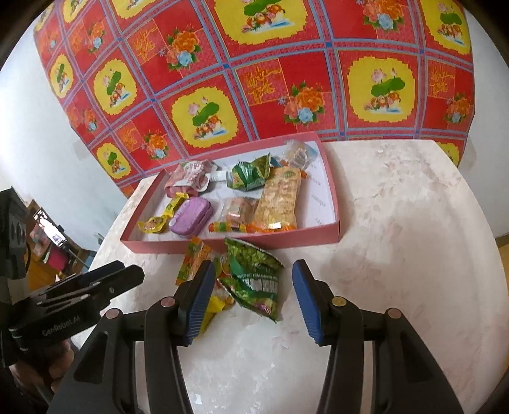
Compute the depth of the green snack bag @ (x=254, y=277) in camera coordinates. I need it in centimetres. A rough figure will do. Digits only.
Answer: 14
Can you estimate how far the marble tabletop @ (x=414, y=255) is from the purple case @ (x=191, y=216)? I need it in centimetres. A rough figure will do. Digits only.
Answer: 25
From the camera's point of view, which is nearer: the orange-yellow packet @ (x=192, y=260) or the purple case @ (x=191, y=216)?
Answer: orange-yellow packet
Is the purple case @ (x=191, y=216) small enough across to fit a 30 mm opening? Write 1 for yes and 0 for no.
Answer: 0
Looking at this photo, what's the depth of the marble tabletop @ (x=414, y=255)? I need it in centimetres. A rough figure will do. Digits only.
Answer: 13
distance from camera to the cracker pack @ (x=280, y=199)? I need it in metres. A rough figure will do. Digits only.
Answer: 0.20
